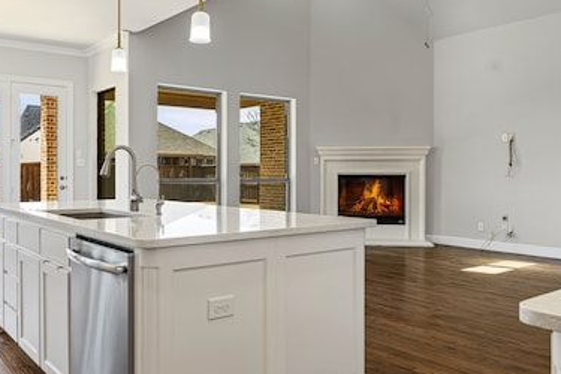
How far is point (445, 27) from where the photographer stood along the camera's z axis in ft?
25.3

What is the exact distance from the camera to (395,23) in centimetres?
795

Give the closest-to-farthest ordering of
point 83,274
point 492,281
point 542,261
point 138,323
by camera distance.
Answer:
1. point 138,323
2. point 83,274
3. point 492,281
4. point 542,261

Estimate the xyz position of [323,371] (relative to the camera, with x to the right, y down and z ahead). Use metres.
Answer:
(0.18, 0.80, 2.36)

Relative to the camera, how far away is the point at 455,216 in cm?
788

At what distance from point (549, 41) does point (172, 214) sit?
600 centimetres

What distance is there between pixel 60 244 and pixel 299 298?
1.15 m

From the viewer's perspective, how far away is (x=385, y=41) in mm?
8020

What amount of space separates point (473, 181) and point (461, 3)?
2.39 metres

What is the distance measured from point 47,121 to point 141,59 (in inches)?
65.3

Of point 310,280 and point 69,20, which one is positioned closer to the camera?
point 310,280

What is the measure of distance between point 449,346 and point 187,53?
481 cm

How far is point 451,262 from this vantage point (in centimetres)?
656

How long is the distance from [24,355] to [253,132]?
508 cm

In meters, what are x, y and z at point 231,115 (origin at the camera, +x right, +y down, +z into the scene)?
(-0.69, -0.98, 7.26)

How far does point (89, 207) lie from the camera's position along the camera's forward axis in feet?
10.7

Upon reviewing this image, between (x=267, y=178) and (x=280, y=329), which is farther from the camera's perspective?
(x=267, y=178)

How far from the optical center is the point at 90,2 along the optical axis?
5.13 meters

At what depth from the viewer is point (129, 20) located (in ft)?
18.8

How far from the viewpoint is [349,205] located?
8.23 metres

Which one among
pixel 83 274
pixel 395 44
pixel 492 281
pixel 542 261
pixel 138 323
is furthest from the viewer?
pixel 395 44

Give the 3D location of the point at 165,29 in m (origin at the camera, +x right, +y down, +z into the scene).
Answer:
(-1.46, -2.00, 6.52)
